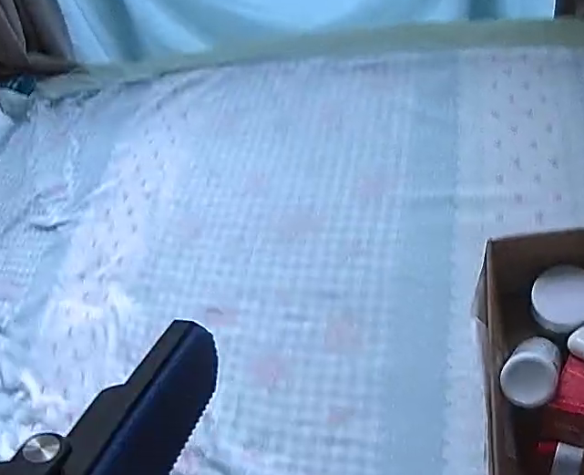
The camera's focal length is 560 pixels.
Q1. Distance between the white bottle seen at (530, 370) and the white-lidded jar seen at (567, 295) please
(Unit: cm)
A1. 11.2 centimetres

Q2. Would you say the white-lidded jar seen at (567, 295) lies more than 80 centimetres from where the camera is? (yes/no)
A2. no

Q3. Which is nearer to us in this shot, pixel (397, 86) or the white bottle seen at (530, 370)?
A3. the white bottle seen at (530, 370)

Q4. Do you think pixel (368, 390) or the small red jar seen at (558, 461) is closer to the camera?
A4. the small red jar seen at (558, 461)

